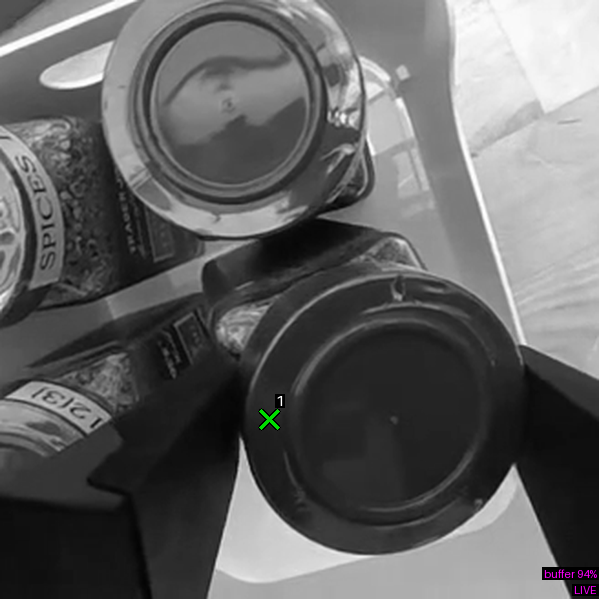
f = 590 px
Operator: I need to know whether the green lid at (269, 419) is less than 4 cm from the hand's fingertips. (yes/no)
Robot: yes
